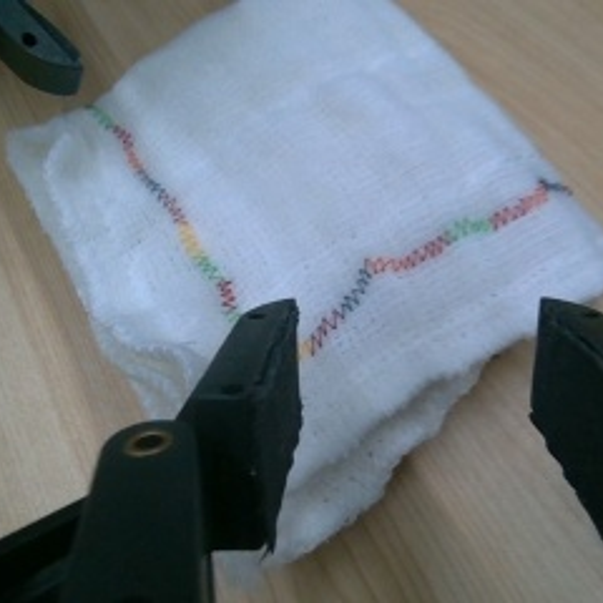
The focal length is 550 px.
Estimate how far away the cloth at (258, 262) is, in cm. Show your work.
Actual span ≈ 12.3 cm
Edge pixels: (125, 373), (471, 86)
Span in pixels = √((471 − 125)² + (373 − 86)²) = 450 px
Depth = focal length × actual span / span in pixels = 550 × 12.3 / 450 = 15.0 cm
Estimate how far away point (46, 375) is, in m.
0.144
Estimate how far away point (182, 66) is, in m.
0.163
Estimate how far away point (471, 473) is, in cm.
13.8
